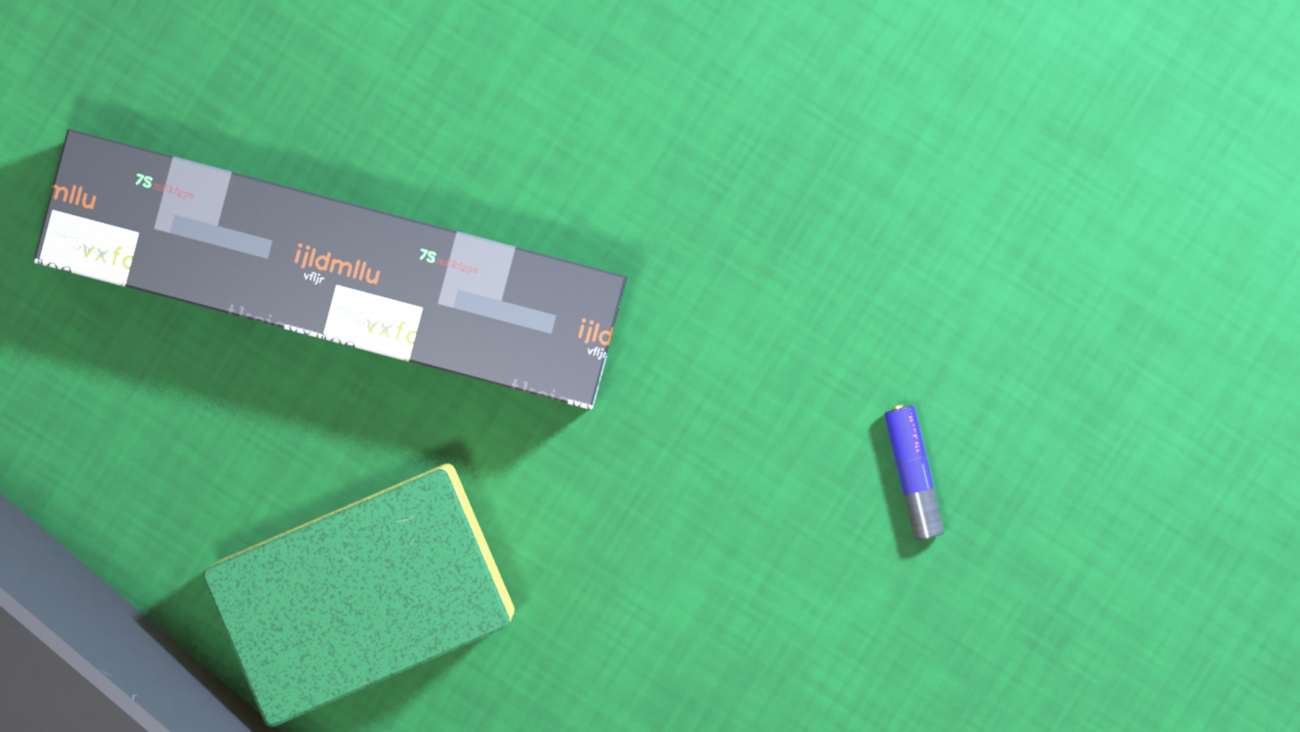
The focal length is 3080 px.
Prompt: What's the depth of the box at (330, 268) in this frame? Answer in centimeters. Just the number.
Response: 100.3

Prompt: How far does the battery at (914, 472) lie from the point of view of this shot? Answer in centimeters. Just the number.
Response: 102.8

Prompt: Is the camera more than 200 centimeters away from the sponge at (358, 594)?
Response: no

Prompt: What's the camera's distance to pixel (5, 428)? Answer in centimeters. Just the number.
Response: 103.8

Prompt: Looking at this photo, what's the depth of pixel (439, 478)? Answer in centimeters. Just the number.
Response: 99.9

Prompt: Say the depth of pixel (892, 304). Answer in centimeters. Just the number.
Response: 103.7

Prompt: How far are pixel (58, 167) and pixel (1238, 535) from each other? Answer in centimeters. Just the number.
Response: 41.0

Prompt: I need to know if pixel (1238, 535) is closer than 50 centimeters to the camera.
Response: no

